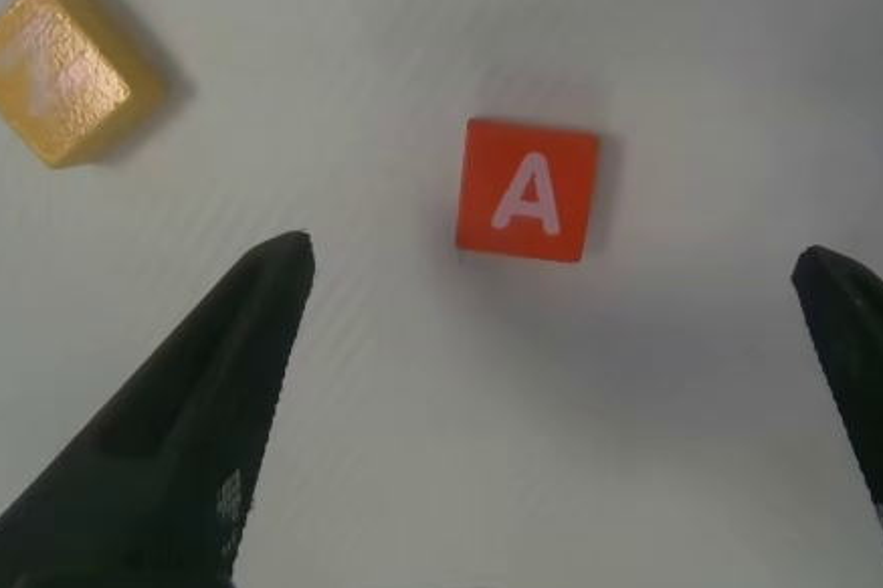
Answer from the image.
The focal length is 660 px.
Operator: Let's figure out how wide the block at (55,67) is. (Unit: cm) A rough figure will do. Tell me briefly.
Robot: The breadth of the block at (55,67) is about 3 centimeters.
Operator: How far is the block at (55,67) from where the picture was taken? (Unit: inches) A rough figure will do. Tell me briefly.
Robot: In this image, the depth of the block at (55,67) is roughly 6 inches.
